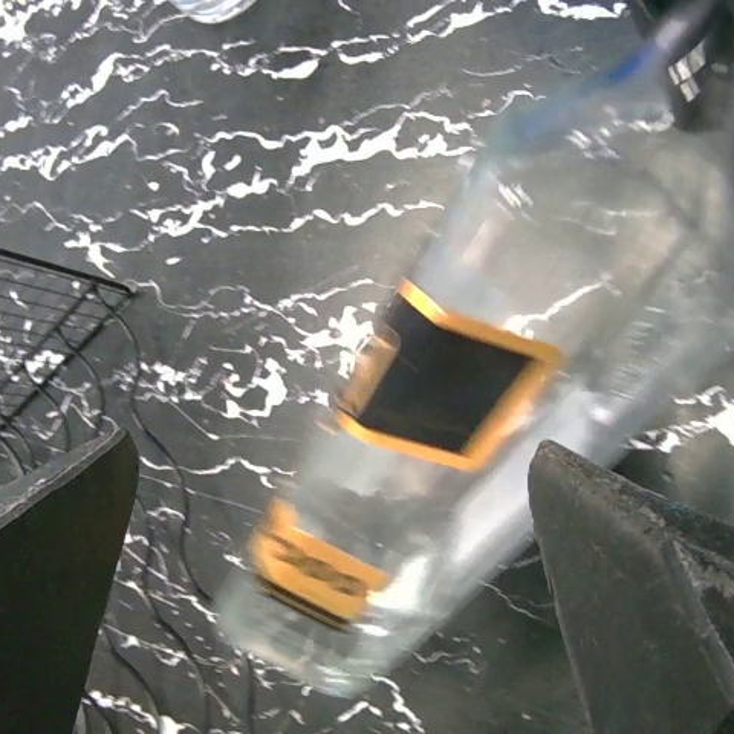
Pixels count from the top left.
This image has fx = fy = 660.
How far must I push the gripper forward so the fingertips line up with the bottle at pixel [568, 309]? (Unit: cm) 1.6 cm
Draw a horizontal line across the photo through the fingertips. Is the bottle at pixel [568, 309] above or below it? above
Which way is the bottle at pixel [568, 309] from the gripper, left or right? right
